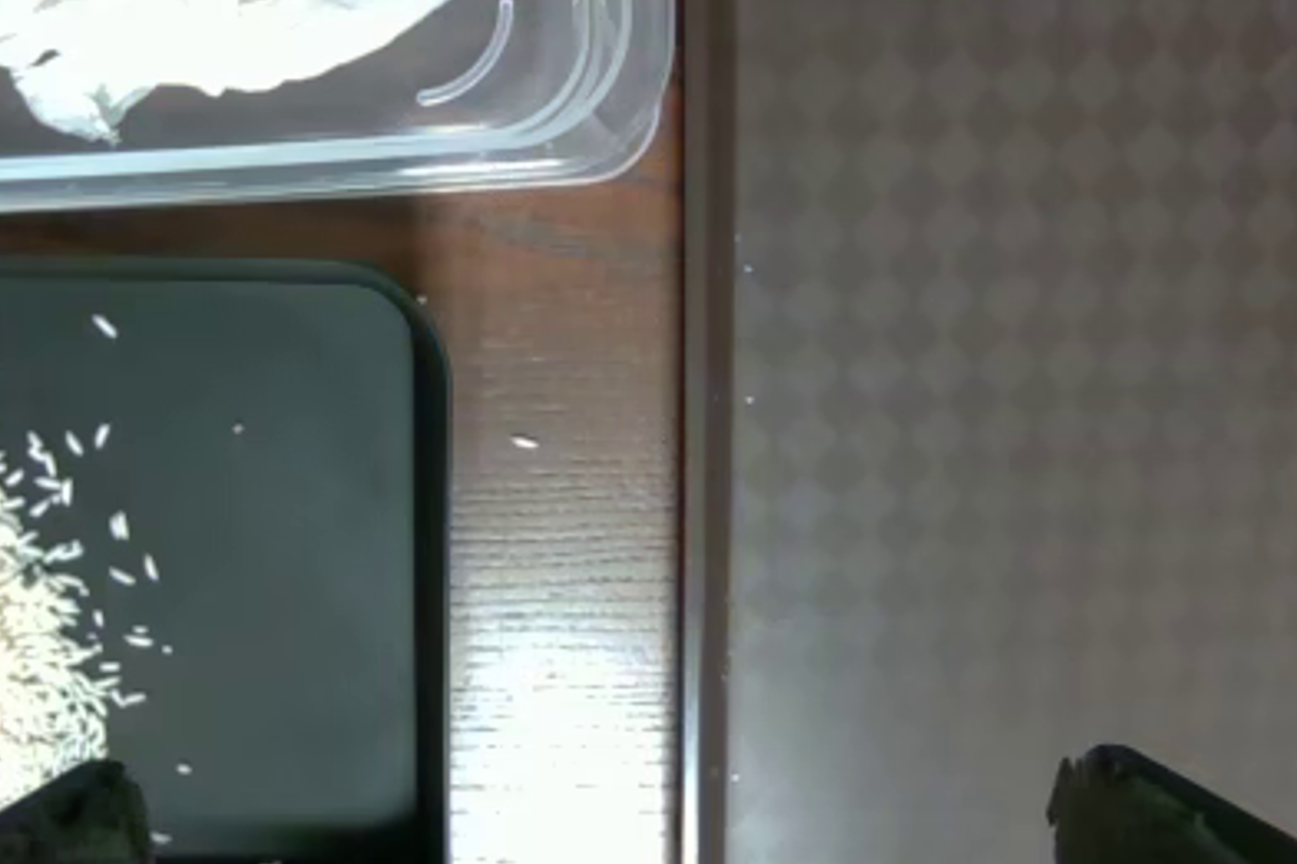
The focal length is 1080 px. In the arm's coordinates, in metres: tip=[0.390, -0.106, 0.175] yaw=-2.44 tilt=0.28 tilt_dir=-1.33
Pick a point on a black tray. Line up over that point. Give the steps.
Black tray: pixel (266, 379)
Where the gripper would land: (499, 418)
Gap right in the image ~ -0.056 m
Gap up in the image ~ 0.011 m
Image right, in the arm's axes = (cos(yaw), sin(yaw)) = (cos(-2.44), sin(-2.44)) = (-0.764, -0.645)
Image up, in the arm's axes = (-sin(yaw), cos(yaw)) = (0.645, -0.764)
Move = gap right * image right + gap up * image up = -0.056 * (-0.764, -0.645) + 0.011 * (0.645, -0.764) = (0.050, 0.028) m
Goal = tip + move = (0.390, -0.106) + (0.050, 0.028) = (0.440, -0.078) m
Distance to move = sqrt(0.050**2 + 0.028**2) = 0.057 m
Lined up before the move (within 0.02 m)? 0.057 >= 0.02, so no
